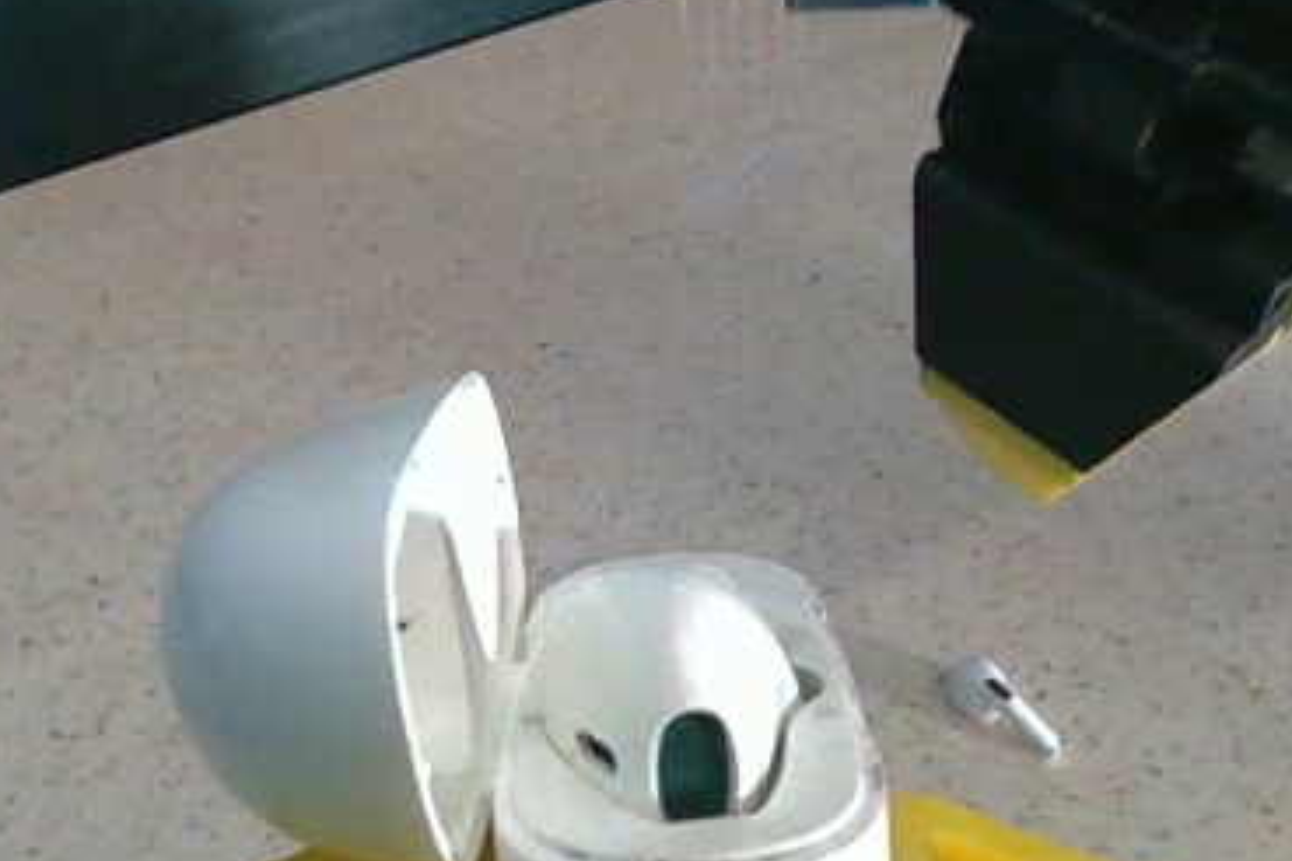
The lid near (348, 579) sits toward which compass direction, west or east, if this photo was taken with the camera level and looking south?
east

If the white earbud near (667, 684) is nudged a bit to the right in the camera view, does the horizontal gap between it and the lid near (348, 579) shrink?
no

